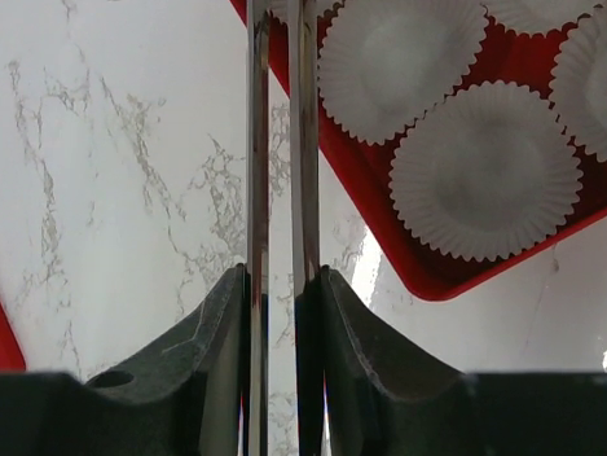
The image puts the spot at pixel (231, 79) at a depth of two hundred ninety-six millimetres.
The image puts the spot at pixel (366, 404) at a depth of sixty-three millimetres.
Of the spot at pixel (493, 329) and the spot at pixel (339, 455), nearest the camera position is the spot at pixel (339, 455).
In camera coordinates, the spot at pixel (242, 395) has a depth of one hundred twenty-one millimetres.
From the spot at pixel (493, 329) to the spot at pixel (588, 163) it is eighty-seven millimetres.
